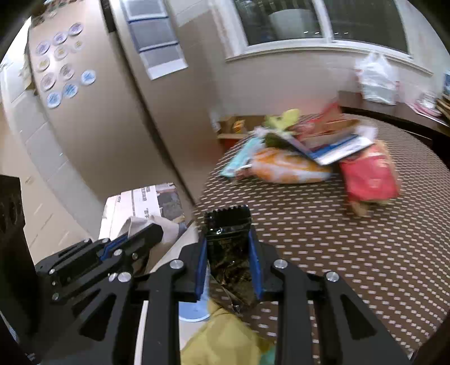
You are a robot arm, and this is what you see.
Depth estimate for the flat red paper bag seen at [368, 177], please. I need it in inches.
The flat red paper bag seen at [368, 177] sits about 6.2 inches away.
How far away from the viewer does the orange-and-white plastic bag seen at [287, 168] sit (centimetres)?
Approximately 21.9 centimetres.
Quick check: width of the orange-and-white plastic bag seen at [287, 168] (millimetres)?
46 millimetres wide.
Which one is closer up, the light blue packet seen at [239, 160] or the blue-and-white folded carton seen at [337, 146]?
The blue-and-white folded carton is closer.
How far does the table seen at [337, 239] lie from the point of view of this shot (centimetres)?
Around 15.9 centimetres.
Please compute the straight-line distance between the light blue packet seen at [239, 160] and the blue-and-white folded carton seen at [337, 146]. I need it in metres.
About 0.178 metres.
